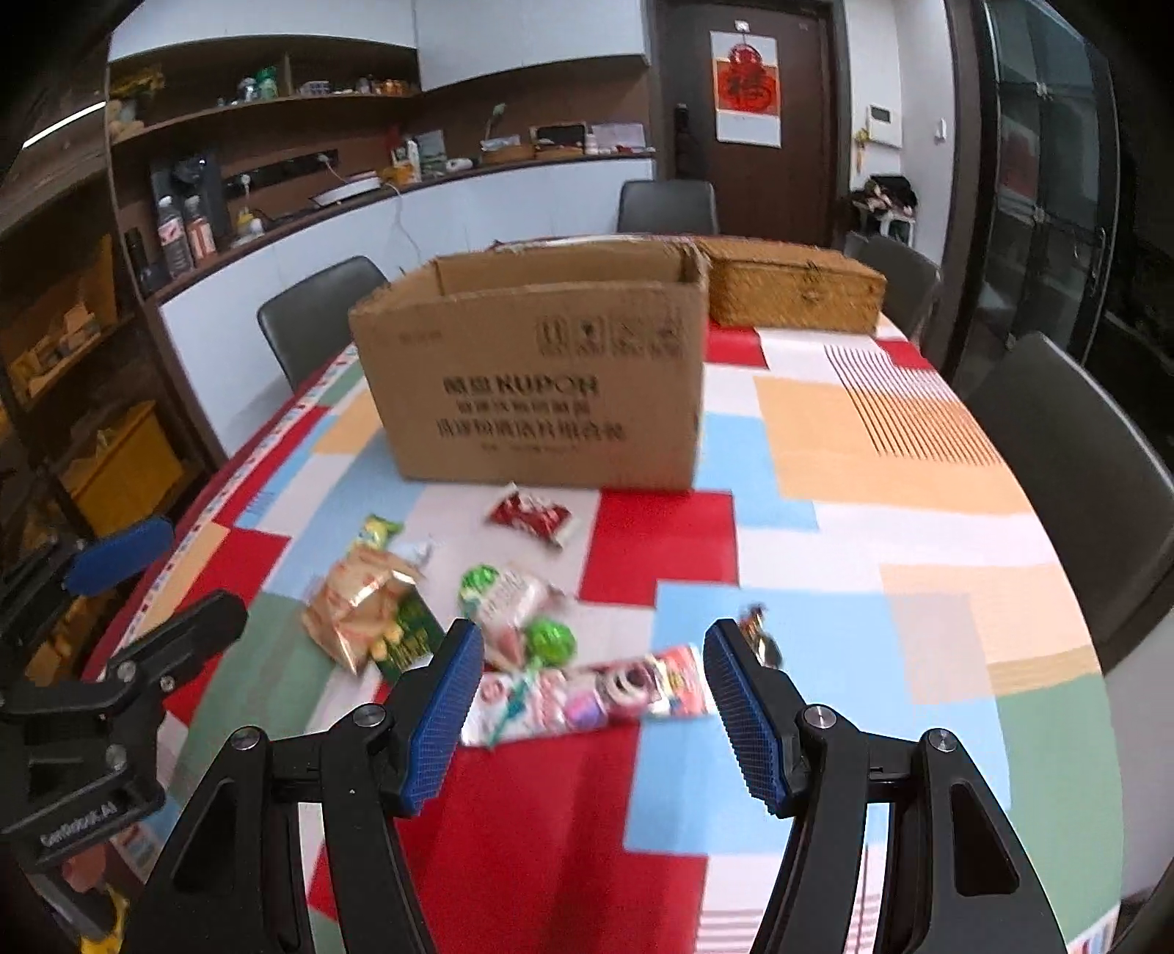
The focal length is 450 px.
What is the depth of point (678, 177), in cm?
183.4
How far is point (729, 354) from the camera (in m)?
0.470
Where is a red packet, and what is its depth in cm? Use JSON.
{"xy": [529, 514], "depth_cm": 28.8}
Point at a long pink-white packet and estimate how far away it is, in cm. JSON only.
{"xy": [587, 693], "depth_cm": 20.6}
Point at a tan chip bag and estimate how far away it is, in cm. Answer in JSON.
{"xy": [359, 597], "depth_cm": 21.8}
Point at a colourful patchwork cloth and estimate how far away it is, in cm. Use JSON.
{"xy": [844, 455], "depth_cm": 33.4}
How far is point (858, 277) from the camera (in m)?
0.463
